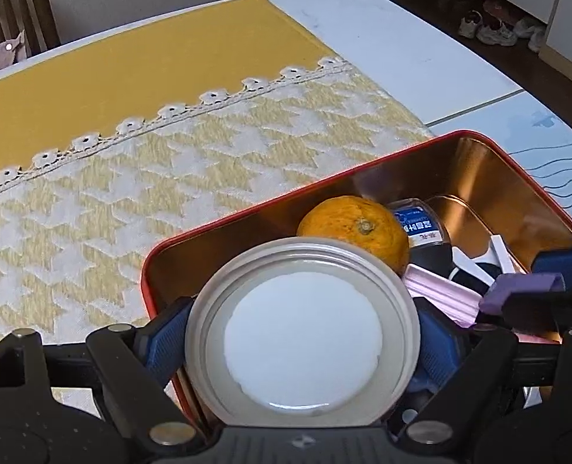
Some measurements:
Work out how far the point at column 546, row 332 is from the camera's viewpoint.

It's about 14.8 cm away.

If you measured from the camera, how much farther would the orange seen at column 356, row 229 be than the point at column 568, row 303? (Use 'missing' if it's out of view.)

4.7 cm farther.

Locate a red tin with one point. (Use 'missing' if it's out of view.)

column 476, row 144

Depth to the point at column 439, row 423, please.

It's roughly 6.2 cm from the lens.

